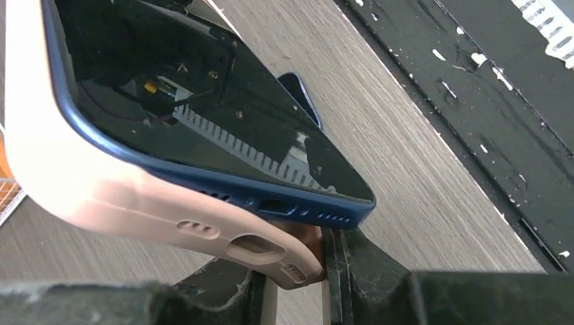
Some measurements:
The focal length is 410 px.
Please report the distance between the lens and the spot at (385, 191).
14.6 in
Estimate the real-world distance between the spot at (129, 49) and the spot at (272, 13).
14.2 in
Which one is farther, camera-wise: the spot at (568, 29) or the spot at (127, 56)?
The spot at (568, 29)
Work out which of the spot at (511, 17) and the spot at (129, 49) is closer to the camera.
The spot at (129, 49)
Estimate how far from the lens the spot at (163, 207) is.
2.5 in
